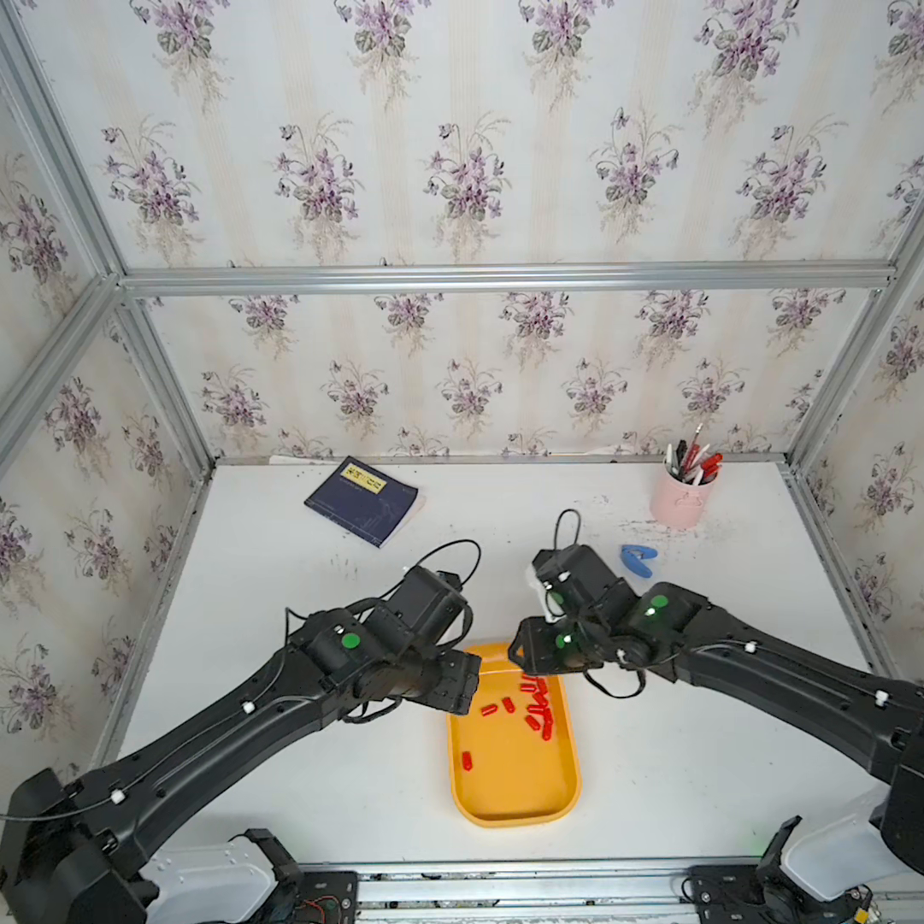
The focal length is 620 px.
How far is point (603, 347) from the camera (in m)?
1.097
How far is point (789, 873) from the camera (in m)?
0.633
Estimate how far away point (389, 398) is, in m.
1.168
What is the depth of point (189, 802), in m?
0.442
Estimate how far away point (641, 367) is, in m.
1.127
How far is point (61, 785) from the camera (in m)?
0.414
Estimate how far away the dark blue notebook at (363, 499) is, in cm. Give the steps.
True size ~ 12.8 cm
Endpoints: (346, 528), (380, 470)
Size in the image = sqrt((380 - 346)**2 + (528 - 470)**2) = 67 px
Depth = focal length * true size / size in the image = 620 * 12.8 / 67 = 118.4 cm
